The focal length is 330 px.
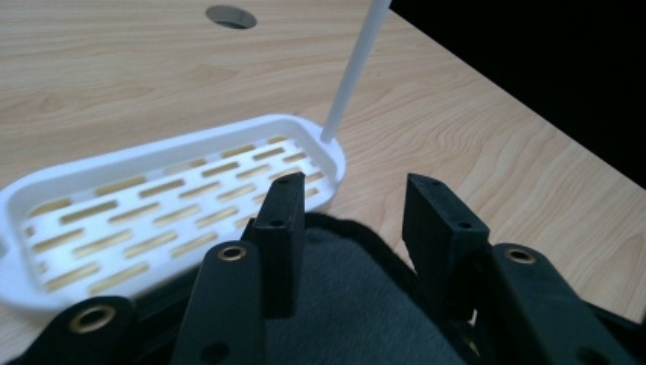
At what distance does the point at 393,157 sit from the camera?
0.824 ft

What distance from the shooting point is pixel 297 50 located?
0.32 meters

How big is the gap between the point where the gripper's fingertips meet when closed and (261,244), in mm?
46

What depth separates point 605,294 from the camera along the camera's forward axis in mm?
218

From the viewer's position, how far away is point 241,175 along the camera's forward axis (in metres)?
0.18

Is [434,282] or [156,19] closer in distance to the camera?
[434,282]

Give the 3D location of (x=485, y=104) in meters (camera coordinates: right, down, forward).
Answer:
(0.174, -0.085, 0.353)

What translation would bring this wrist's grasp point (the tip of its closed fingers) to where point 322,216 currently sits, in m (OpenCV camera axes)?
(-0.010, 0.011, 0.068)

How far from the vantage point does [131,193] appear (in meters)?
0.16

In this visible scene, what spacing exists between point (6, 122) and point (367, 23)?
20.0 cm

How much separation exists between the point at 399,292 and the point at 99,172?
154 mm

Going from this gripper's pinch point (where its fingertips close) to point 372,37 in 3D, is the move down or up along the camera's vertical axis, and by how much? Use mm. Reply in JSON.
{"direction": "up", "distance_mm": 75}

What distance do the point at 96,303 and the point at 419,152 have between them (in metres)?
0.24

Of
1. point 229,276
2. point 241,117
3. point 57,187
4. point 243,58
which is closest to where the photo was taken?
point 229,276

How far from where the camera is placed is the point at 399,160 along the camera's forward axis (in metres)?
0.25

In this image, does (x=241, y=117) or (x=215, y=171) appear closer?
(x=215, y=171)

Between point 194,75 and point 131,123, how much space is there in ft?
0.23

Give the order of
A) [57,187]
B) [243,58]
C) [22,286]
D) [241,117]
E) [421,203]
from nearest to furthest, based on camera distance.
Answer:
[421,203]
[22,286]
[57,187]
[241,117]
[243,58]

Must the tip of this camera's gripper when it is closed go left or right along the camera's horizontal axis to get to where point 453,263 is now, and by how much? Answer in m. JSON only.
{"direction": "right", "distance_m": 0.019}

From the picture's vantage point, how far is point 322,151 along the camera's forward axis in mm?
199

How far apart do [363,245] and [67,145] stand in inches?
6.75

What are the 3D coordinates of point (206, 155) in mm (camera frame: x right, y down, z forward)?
(-65, -15, 185)

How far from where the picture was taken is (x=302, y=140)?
0.682 feet

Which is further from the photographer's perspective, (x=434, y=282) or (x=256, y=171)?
(x=256, y=171)

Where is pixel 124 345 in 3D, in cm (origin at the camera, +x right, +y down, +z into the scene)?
(-3.2, 2.6, 5.3)

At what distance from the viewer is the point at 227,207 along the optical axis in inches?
6.64

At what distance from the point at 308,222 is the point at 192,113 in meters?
0.12
